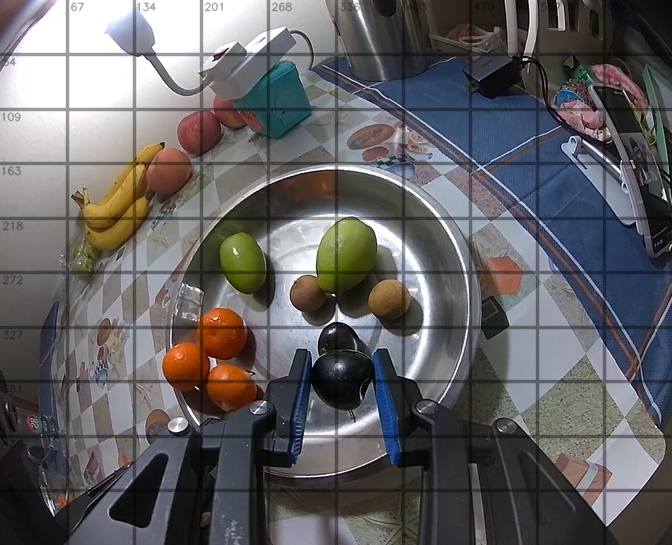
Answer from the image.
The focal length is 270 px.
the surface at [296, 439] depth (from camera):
7.0 cm
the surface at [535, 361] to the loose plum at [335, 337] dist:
13.2 cm
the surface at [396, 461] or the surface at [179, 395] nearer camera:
The surface at [396, 461]
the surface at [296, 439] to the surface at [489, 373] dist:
12.8 cm
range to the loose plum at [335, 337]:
15.9 cm
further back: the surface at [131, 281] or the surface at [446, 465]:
The surface at [131, 281]
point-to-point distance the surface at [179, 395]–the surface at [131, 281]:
22.3 cm
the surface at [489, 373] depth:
13.9 cm
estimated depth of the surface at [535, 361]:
13.0 cm
